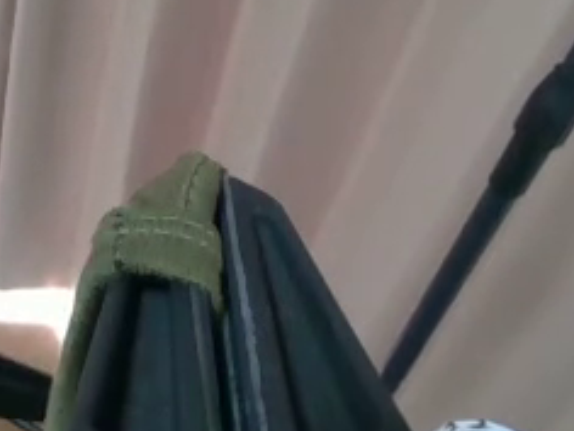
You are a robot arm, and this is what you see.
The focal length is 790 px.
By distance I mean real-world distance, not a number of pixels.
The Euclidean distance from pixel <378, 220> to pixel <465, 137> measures 0.155m.
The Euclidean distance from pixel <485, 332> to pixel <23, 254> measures 0.678m.
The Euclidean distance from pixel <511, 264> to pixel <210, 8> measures 0.474m.
